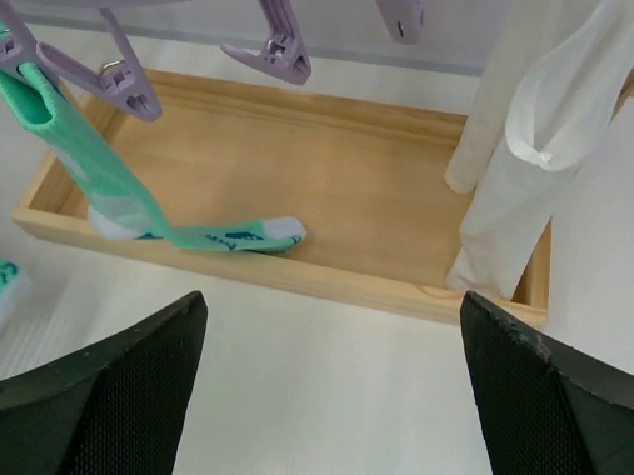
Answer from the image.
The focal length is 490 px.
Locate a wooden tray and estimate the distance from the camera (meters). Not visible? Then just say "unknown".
(357,180), 0.586 meters
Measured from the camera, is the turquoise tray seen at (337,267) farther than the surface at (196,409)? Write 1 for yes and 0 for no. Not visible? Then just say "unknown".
unknown
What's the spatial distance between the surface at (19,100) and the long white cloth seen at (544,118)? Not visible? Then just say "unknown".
0.257 meters
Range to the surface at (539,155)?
0.243 meters
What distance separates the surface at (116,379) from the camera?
0.090 meters
